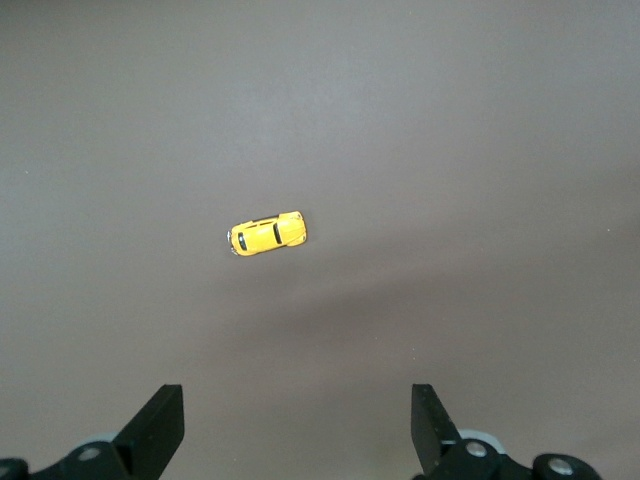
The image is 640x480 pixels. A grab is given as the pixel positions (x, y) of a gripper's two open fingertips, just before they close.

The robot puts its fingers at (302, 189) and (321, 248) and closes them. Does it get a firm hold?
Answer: No

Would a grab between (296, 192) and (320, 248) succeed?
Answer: No

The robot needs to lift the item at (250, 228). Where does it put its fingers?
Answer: [[262, 211], [272, 255]]

